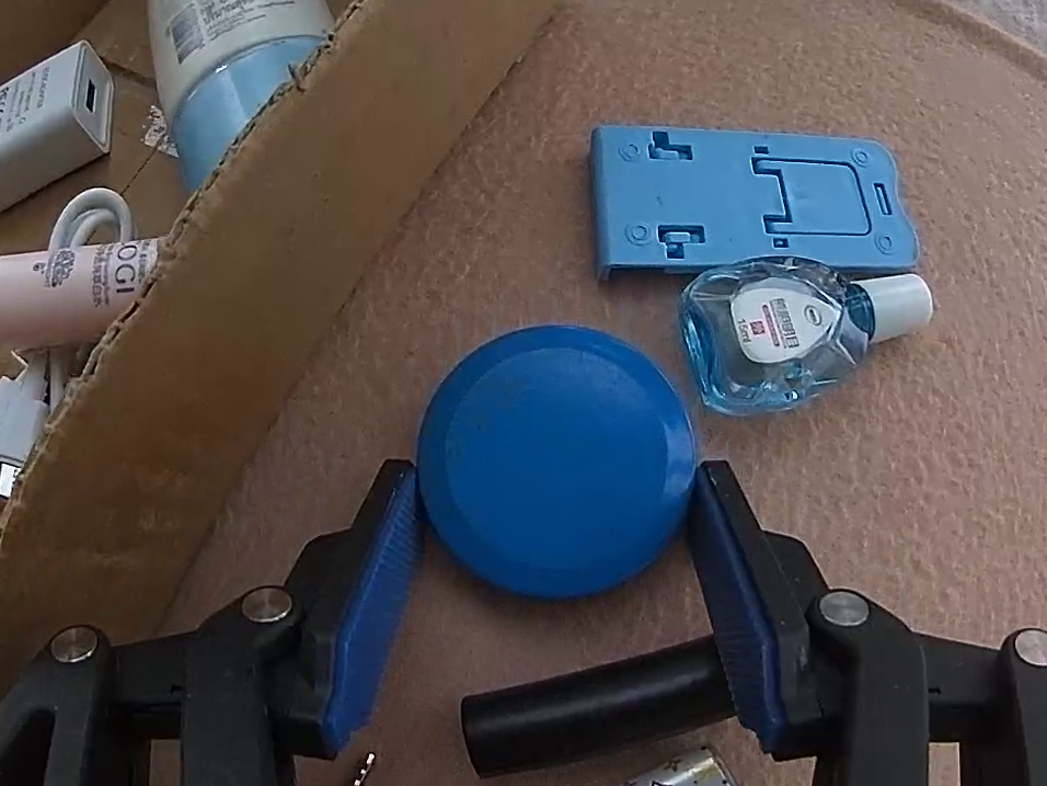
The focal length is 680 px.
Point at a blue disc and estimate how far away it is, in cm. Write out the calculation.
Position in the image: (552, 448)
Opposite edges: (418, 461), (694, 461)
Size in the image = 694 - 418 = 276 px
Actual size ≈ 4.7 cm
Depth = focal length · actual size / size in the image = 680 · 4.7 / 276 = 11.6 cm
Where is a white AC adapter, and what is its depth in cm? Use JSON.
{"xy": [35, 126], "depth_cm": 13.8}
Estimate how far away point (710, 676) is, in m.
0.099
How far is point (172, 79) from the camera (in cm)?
12.8
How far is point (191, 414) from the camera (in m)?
0.094
